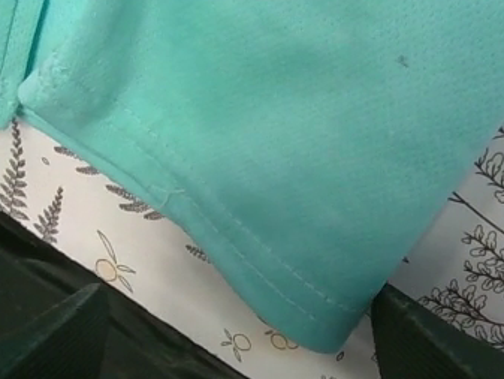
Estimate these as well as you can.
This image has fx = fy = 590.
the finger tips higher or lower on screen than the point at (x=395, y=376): Higher.
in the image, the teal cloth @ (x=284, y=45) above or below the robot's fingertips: Above.
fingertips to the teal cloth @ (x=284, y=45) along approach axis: 36 mm.
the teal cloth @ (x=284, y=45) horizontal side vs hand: Right.
